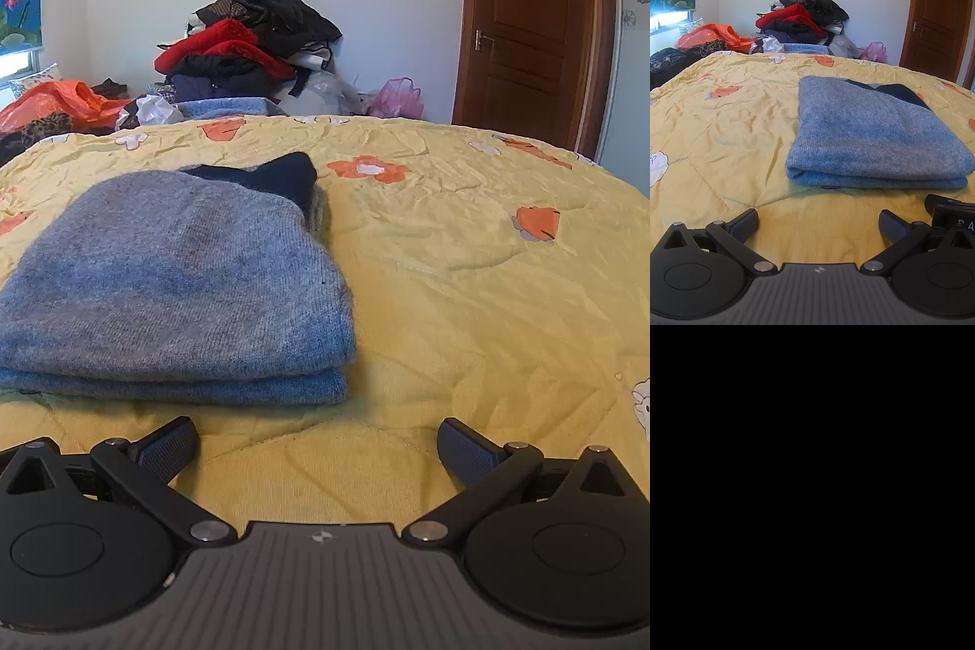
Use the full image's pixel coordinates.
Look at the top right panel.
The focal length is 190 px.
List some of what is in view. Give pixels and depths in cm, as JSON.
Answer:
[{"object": "yellow quilt", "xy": [708, 124], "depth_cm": 23.8}, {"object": "blue-grey knit sweater", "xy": [871, 134], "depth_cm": 19.7}, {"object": "orange plastic bag", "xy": [708, 34], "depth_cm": 71.6}, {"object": "brown door", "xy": [939, 37], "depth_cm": 159.5}]

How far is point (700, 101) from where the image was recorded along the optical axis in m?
0.30

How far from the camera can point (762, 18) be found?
1.47 m

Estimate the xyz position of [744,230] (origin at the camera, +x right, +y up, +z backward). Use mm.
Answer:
(-46, -45, -114)

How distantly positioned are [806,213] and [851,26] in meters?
2.50

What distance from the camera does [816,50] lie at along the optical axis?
2.846 ft

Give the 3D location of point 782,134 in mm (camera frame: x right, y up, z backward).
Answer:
(-38, 35, -230)

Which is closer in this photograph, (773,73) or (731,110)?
(731,110)

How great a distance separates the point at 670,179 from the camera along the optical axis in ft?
0.53

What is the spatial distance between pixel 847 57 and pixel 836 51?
132 mm

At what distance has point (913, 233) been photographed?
7.8cm

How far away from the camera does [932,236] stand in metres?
0.08

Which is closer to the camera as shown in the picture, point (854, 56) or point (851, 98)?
point (851, 98)

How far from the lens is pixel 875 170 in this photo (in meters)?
0.16

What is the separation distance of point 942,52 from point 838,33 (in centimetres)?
143.7

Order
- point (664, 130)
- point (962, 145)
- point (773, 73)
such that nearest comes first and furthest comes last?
point (962, 145), point (664, 130), point (773, 73)

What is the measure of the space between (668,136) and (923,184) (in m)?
0.34

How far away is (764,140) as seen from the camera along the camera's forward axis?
218 millimetres
